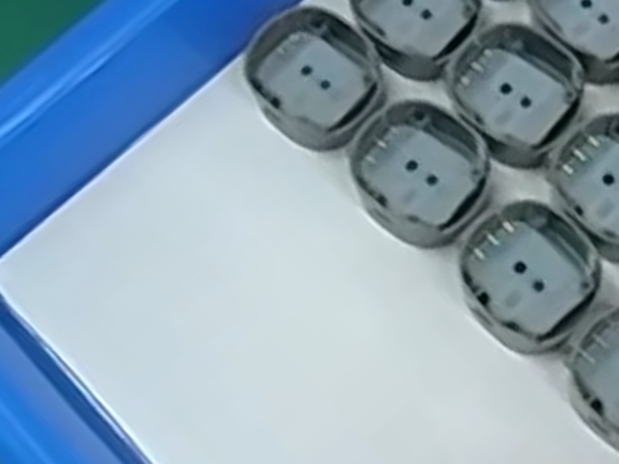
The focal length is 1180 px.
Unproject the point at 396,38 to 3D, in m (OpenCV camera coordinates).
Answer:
(0.019, -0.041, 0.250)

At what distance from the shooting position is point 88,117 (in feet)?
0.824

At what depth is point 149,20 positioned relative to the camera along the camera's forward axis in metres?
0.248

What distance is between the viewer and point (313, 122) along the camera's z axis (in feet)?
0.812

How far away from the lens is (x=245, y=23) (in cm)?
26.1

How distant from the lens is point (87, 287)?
257 mm

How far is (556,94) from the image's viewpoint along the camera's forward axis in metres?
0.240

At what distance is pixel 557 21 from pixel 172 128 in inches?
3.36

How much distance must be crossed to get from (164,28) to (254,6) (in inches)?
0.84

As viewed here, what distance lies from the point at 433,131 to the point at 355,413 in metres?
0.060

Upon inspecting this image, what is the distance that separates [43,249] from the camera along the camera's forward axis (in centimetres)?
25.8

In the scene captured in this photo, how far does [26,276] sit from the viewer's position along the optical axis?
0.257 metres

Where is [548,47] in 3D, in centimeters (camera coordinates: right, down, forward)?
(5.0, -3.9, 24.4)

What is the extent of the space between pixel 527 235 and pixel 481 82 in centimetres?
3.6

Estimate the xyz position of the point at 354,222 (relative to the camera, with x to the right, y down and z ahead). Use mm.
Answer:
(10, -2, 247)

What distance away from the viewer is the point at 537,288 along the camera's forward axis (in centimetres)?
22.8

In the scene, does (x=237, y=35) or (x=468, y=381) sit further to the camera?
(x=237, y=35)

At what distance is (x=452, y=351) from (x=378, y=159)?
0.042m
